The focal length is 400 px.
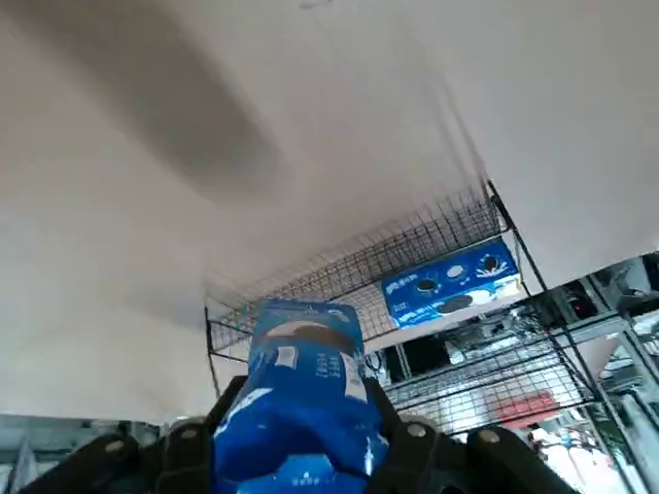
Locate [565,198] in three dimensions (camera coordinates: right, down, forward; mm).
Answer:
(287, -62, 484)

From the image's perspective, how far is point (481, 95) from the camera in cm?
32.7

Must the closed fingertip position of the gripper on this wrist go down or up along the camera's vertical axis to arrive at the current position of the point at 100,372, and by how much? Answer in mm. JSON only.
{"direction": "down", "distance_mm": 145}

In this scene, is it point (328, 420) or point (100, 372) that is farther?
point (100, 372)

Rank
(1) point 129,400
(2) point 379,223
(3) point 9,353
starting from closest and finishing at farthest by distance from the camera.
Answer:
(2) point 379,223
(3) point 9,353
(1) point 129,400

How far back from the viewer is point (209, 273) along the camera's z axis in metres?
0.468

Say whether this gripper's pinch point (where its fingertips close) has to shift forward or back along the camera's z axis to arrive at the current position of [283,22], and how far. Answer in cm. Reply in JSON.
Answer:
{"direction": "forward", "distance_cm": 9.3}

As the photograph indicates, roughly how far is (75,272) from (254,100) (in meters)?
0.279

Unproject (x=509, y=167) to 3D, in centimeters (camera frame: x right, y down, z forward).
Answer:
(18.6, -8.5, 41.3)

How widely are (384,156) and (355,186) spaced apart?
43 mm

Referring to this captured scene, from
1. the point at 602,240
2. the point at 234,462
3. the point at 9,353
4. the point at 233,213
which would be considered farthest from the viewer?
the point at 602,240

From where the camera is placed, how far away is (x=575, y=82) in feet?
1.101

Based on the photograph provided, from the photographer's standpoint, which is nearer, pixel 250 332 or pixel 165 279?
pixel 165 279

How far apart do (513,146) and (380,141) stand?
0.463 ft

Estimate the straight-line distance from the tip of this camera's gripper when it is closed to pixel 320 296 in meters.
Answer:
0.416

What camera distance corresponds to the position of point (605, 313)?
1206mm

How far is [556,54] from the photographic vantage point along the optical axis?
308mm

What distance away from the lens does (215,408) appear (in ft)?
0.401

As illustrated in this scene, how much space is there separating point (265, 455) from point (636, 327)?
147.0 cm

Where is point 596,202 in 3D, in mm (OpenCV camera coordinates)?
(341, -60, 508)

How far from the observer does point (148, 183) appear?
1.101 feet

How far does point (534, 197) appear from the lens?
471mm

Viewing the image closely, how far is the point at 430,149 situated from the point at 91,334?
0.494 meters

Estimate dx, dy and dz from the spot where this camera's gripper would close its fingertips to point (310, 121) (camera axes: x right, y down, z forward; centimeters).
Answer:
(-0.8, -15.6, 16.1)

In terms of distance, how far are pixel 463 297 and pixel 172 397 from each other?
2.107 feet

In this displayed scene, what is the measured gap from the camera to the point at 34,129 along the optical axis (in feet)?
0.900

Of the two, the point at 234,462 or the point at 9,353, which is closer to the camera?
the point at 234,462
